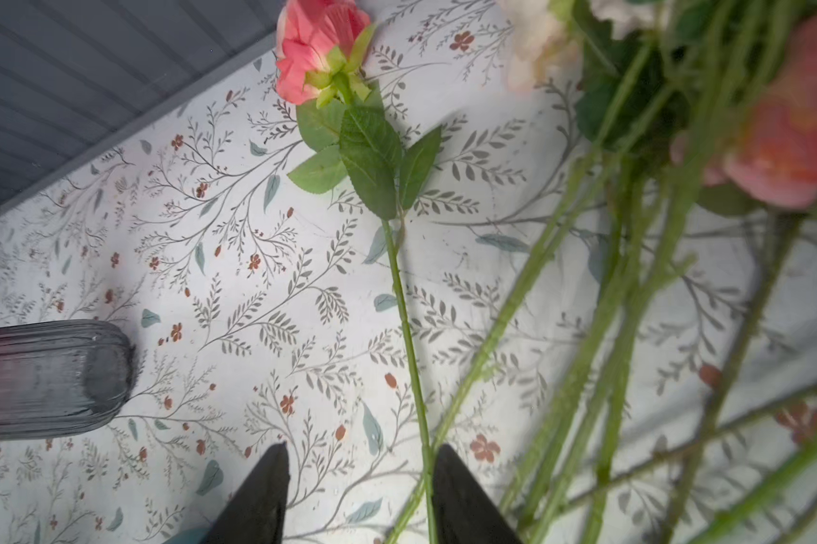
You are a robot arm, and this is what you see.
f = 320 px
**In a camera coordinate system whose z axis points into the scene, would the thin green stem near (666, 534) sit at a higher z than the pink bloom near (318, 25)? Answer in JSON.**
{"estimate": "no"}

**Using the usual image convention with the origin at the top-left corner, which has a greater row index: the pink bloom near (318, 25) or the thick green stem near (388, 231)? Answer in JSON.**
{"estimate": "the thick green stem"}

**Which vertical line of a 3x3 composition grid lies farther from the thin green stem near (666, 534): left or right? Answer in JSON.**
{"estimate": "left"}

**After exchanging the positions of the pink bloom near (318, 25) and the thin green stem near (666, 534), would the camera see the thin green stem near (666, 534) as the more distant of the two? Answer in JSON.**
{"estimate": "yes"}

**On a mirror-reversed display of this view, which side of the thin green stem near (666, 534) would the pink bloom near (318, 25) show up on, left or right? Answer in JSON.**
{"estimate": "right"}

**With y measured upward from the image's bottom edge, which of the pink bloom near (318, 25) or the thin green stem near (666, 534) comes first when sorting by y descending? Answer in JSON.**
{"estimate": "the pink bloom"}

